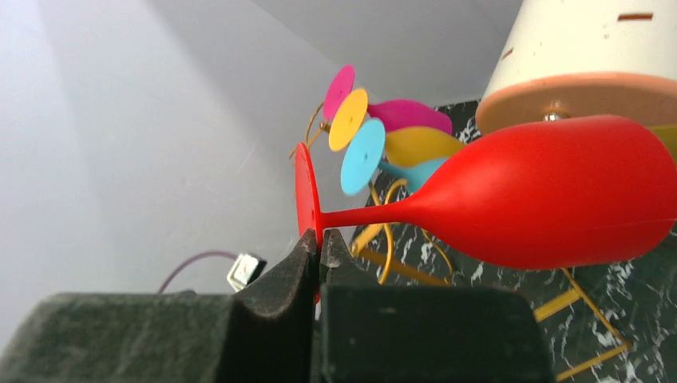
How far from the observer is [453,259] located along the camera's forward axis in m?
0.619

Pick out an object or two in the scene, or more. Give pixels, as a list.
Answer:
- red wine glass [543,191]

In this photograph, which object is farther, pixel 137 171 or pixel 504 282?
pixel 137 171

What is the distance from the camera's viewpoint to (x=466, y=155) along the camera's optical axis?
170 millimetres

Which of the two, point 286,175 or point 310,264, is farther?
point 286,175

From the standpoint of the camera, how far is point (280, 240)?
0.834 meters

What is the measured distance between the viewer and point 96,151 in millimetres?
647

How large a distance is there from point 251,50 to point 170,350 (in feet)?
2.734

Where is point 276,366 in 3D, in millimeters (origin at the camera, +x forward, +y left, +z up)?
(54, 10, -27)

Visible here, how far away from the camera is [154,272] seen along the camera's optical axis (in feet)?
2.321

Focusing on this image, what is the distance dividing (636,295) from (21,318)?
94.0 cm

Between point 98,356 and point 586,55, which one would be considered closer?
point 98,356

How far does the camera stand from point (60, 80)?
614mm

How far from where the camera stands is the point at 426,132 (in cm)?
42.1

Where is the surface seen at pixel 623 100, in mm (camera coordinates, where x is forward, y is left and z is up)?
(287, -239, 80)

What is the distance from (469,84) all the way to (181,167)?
0.625 m

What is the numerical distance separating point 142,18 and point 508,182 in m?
0.767

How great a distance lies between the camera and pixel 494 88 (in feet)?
1.205
